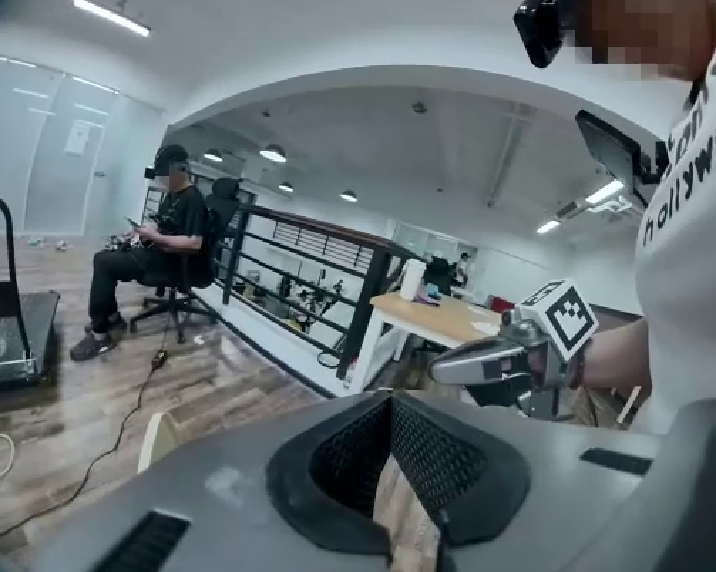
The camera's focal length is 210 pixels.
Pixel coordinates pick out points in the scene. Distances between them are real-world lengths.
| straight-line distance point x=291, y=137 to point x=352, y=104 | 2.6 metres. |
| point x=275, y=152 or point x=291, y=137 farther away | Point x=291, y=137. |
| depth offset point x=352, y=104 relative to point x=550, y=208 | -0.7 metres. |
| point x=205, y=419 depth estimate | 0.8 metres. |
